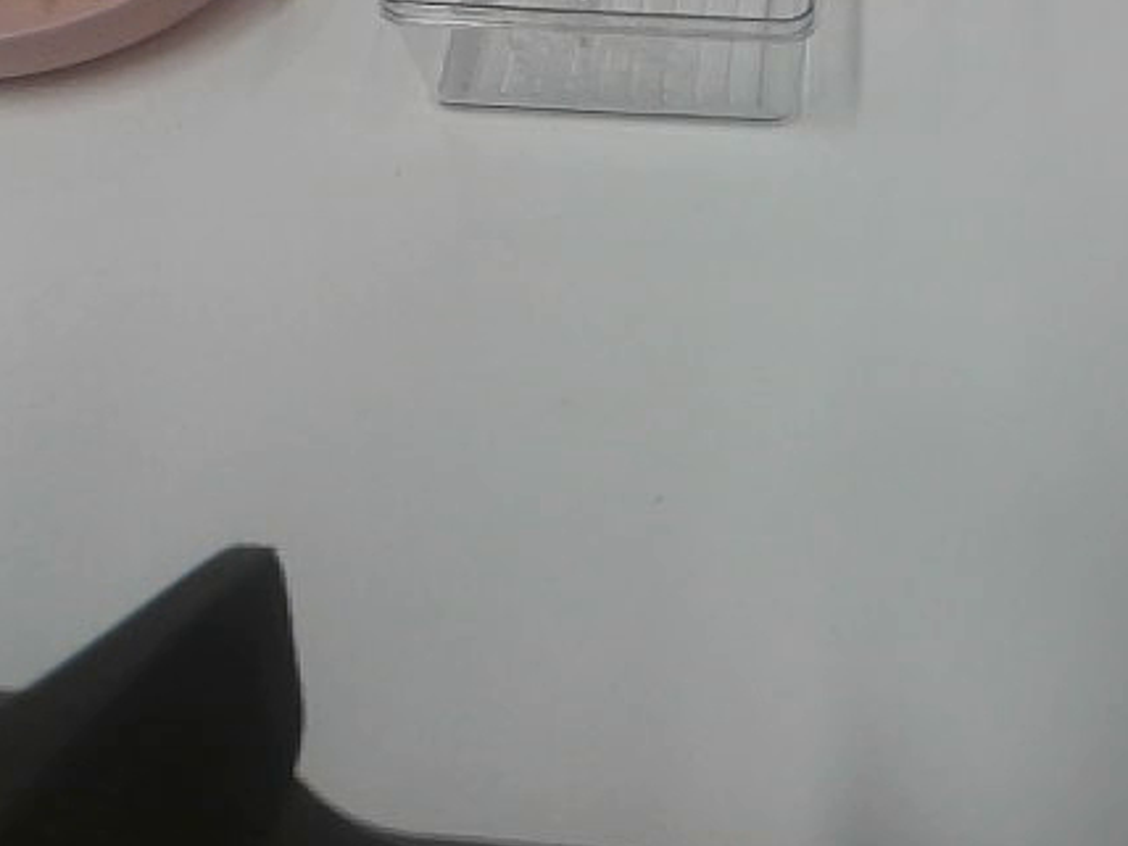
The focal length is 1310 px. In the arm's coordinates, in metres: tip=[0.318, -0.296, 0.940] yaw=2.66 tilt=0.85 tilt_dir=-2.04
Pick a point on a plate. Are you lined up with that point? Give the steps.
Plate: pixel (25, 27)
Where the gripper would land, going straight down: (721, 837)
Error right in the picture: about -0.230 m
Error up in the picture: about 0.254 m
Picture right, in the arm's axes = (cos(yaw), sin(yaw)) = (cos(2.66), sin(2.66)) = (-0.886, 0.463)
Picture up, in the arm's axes = (-sin(yaw), cos(yaw)) = (-0.463, -0.886)
Move = error right * picture right + error up * picture up = -0.230 * (-0.886, 0.463) + 0.254 * (-0.463, -0.886) = (0.086, -0.332) m
Target = tip + move = (0.318, -0.296) + (0.086, -0.332) = (0.404, -0.628) m
Length of the move = sqrt(0.086^2 + (-0.332)^2) = 0.343 m
Lined up (within 0.02 m)? 0.343 >= 0.02, so no
